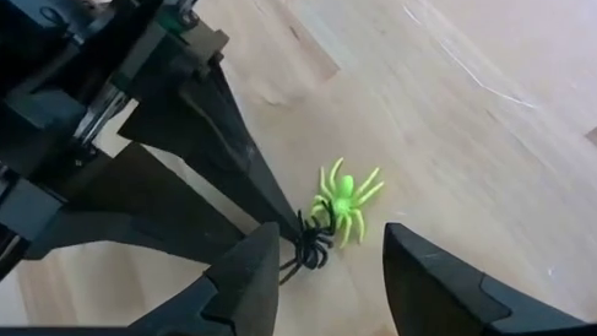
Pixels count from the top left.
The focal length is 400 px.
How far is the point at <58, 245> from me, looking through this camera? Tell me briefly. The depth is 0.130 m.
Compared with the point at <125, 264>, is the point at <494, 45> farther from the camera? True or false? false
0.06 m — is the point at <511, 250> closer than that to the camera? True or false? false
distance from camera to the point at <338, 330>? Tell me briefly. Its depth is about 0.141 m.
From this vantage point, how far off is the point at <593, 47>? Tell me briefly. I'd estimate 0.131 m.
What is the distance between the point at <593, 47> and the point at <494, 45>, measured point to point? Tell me briefly. ~0.030 m
Not the pixel distance, the real one: how far is the point at <125, 264> from the point at <26, 205>? Tell me briefly. It's about 0.080 m.
Depth to the point at <26, 205>, please. Tell me briefly. 0.122 m or so.
